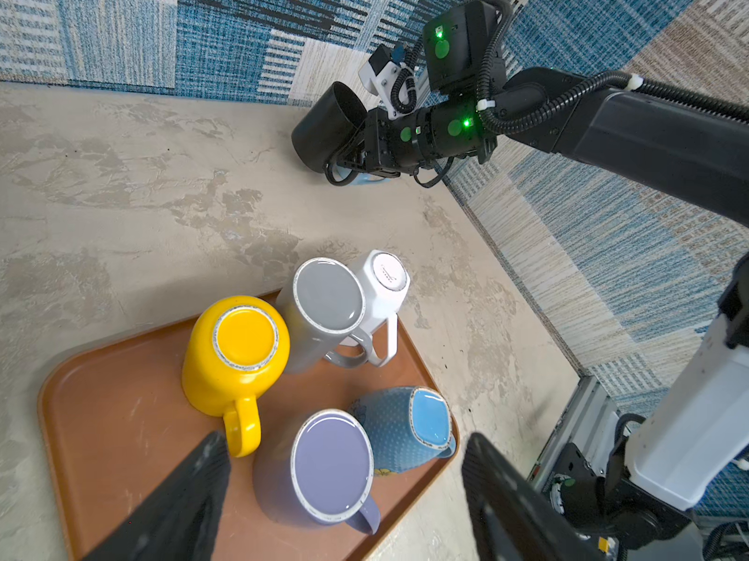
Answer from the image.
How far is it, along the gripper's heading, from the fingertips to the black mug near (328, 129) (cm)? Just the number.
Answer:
41.9
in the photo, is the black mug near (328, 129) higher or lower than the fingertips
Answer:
higher
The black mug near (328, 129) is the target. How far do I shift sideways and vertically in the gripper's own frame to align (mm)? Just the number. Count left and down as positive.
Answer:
[+23, -55]
